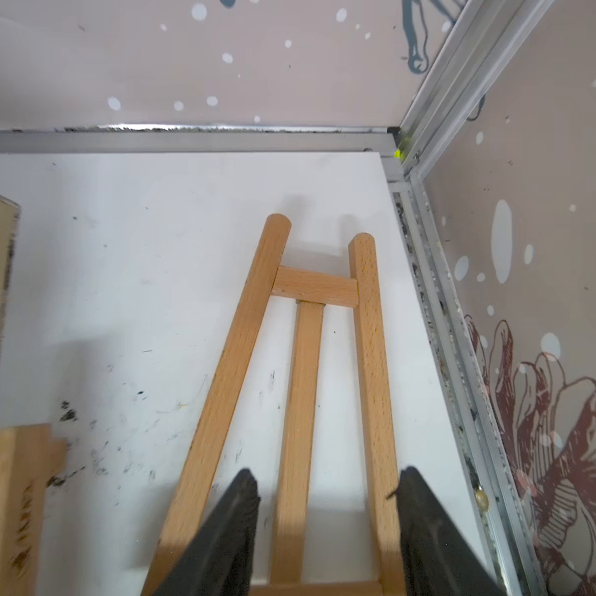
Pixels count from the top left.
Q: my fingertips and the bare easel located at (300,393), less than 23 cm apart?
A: yes
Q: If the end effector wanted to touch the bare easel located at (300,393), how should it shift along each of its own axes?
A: left by 2.2 cm, down by 7.6 cm, forward by 12.0 cm
